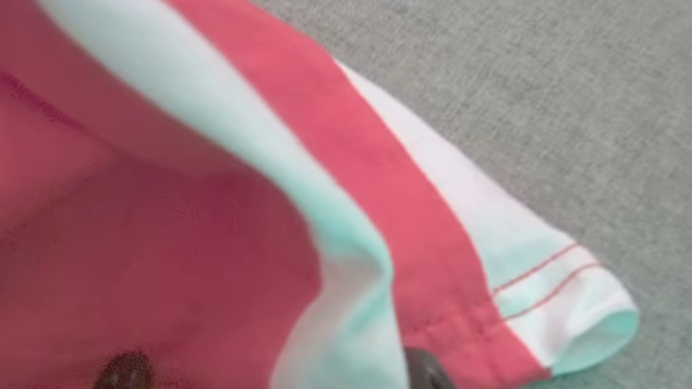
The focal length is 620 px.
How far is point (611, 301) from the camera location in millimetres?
111

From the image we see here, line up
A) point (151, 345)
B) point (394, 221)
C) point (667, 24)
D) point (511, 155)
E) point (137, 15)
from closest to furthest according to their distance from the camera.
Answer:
1. point (137, 15)
2. point (151, 345)
3. point (394, 221)
4. point (511, 155)
5. point (667, 24)

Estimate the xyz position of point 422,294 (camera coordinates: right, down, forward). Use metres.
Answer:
(0.013, 0.018, 0.110)

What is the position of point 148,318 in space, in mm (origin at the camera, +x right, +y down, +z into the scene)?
(-32, 19, 94)

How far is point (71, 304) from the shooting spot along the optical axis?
0.300 feet

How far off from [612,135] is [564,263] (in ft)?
0.179

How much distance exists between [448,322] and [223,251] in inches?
1.68

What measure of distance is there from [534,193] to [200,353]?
0.084 metres

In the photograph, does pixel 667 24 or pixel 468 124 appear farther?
pixel 667 24

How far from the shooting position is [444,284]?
11.2cm

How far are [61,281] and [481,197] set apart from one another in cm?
7.8

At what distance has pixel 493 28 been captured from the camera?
17.8 cm

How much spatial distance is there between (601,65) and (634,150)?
0.030 m

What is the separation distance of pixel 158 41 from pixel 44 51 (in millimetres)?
15

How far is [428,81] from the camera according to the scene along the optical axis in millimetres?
159

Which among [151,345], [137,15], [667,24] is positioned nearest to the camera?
[137,15]

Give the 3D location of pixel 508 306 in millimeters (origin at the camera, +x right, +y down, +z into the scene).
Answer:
(29, 20, 112)

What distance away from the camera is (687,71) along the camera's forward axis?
18.3 centimetres

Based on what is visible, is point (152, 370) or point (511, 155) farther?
point (511, 155)

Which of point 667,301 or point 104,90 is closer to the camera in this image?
point 104,90

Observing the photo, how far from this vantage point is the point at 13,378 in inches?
3.50

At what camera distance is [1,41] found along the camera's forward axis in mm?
77

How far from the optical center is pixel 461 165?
0.128 m
